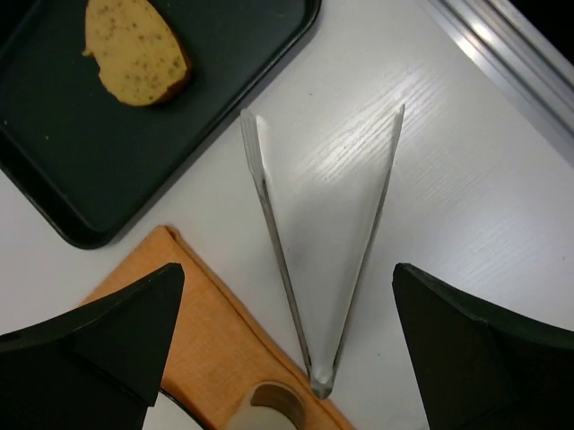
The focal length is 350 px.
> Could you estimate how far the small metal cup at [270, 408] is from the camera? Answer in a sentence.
The small metal cup at [270, 408] appears at a camera distance of 307 mm.
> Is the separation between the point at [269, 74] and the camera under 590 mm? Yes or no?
yes
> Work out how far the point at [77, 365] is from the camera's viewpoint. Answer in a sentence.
The camera sees the point at [77, 365] at a depth of 76 mm.
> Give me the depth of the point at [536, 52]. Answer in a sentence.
Seen from the camera, the point at [536, 52] lies at a depth of 283 mm.
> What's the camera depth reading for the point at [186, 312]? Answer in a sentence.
Measured from the camera, the point at [186, 312] is 348 mm away.
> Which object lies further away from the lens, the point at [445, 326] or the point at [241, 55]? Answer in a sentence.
Of the two, the point at [445, 326] and the point at [241, 55], the farther is the point at [241, 55].
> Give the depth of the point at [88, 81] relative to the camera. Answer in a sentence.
The range from the camera to the point at [88, 81] is 348 mm.
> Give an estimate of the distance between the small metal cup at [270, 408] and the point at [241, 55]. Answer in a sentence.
In the real scene, the small metal cup at [270, 408] and the point at [241, 55] are separated by 315 mm, point to point.
